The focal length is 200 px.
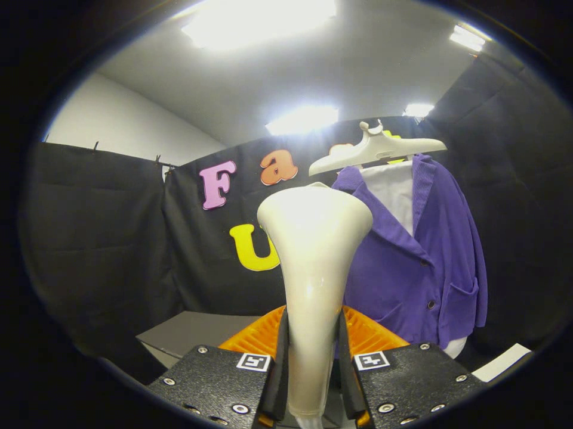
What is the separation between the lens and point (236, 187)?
116.3 centimetres

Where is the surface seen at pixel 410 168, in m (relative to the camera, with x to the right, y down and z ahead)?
(0.291, -0.130, 0.386)

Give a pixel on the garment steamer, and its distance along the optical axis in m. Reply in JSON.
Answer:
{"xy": [314, 256], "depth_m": 0.122}

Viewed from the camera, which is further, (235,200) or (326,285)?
(235,200)

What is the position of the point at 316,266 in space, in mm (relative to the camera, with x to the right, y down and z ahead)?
(19, 38, 120)

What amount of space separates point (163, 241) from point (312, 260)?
130.0cm

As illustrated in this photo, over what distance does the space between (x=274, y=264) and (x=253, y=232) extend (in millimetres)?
237

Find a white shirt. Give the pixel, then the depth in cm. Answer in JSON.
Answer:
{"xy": [395, 190], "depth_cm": 39.7}

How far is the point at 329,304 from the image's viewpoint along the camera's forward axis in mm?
111

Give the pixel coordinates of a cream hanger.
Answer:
(374, 151)

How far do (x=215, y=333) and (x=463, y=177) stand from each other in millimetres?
1320

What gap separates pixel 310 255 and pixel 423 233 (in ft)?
1.181

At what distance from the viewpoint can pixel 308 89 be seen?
197.8 centimetres

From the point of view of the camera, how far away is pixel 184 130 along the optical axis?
1997 millimetres

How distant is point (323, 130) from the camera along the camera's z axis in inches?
44.76

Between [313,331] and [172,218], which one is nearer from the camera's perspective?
[313,331]

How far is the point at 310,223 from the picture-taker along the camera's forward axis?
0.131 meters

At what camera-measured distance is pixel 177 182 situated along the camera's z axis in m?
1.219

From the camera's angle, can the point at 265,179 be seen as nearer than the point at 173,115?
Yes

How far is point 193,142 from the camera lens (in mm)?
2193

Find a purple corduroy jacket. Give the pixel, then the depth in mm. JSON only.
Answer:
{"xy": [422, 263], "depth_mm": 335}
